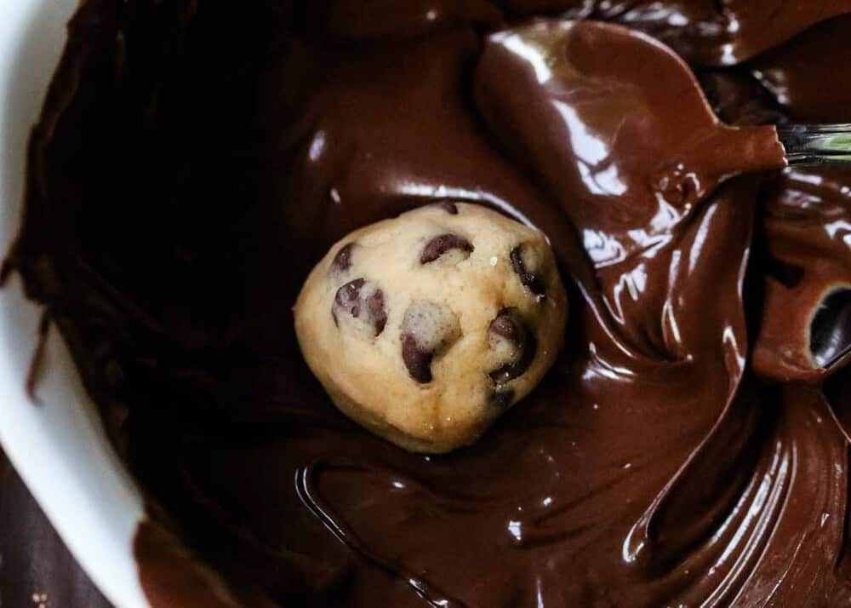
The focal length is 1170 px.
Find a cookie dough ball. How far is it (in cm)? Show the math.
Pixel: (432, 322)
Edge pixels: (310, 365), (557, 276)
Span in the image = √((557 − 310)² + (365 − 276)²) = 263 px
True span ≈ 3.2 cm
Distance from the camera = focal length × true span / span in the image = 1170 × 3.2 / 263 = 14.2 cm
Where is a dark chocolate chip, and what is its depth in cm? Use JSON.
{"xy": [426, 335], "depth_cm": 13.6}
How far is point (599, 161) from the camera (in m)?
0.155
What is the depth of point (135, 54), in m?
0.133
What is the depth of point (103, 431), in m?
0.120
